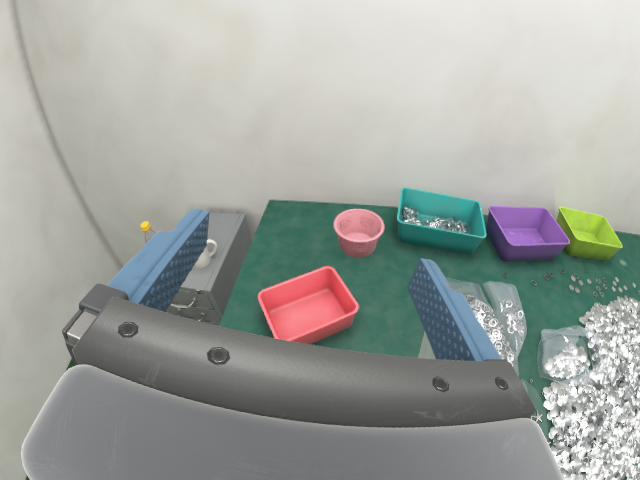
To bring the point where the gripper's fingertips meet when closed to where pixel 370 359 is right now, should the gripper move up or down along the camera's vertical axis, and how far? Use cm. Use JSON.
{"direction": "down", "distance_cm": 2.1}

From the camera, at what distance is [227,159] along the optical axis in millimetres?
1050

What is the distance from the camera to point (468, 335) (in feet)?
0.335

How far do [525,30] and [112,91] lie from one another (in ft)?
4.693

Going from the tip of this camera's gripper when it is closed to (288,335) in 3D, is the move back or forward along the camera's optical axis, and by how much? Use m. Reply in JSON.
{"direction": "forward", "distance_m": 0.516}

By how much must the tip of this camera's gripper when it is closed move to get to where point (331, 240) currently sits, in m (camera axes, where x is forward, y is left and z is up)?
(0.743, -0.037, 0.005)

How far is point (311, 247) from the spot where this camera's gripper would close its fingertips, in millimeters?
725

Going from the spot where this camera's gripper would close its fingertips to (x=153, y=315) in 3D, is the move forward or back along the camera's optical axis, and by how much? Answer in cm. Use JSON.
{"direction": "back", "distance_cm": 9.4}

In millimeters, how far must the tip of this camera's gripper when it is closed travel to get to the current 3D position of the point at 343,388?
100

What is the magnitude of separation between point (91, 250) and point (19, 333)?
2.210 feet

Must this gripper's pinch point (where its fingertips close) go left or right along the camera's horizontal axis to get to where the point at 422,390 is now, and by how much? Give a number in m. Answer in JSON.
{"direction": "right", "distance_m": 0.026}

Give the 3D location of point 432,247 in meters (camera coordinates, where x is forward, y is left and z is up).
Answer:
(0.851, -0.335, -0.022)

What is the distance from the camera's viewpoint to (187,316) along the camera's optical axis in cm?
109.1

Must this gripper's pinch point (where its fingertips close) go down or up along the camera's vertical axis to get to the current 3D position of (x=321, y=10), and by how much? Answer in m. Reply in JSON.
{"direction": "up", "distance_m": 0.640}

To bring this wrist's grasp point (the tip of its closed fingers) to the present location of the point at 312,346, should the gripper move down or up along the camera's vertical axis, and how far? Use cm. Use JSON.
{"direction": "down", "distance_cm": 1.8}

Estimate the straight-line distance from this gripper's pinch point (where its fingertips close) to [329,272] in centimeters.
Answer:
57.7

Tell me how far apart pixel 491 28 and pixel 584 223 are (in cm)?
81.1

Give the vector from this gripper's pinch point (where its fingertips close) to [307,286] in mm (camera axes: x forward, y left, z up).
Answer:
(575, 28, -107)

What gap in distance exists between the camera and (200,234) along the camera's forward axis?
0.432ft

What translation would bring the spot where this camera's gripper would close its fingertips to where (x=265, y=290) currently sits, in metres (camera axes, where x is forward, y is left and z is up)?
(0.521, 0.122, -0.110)
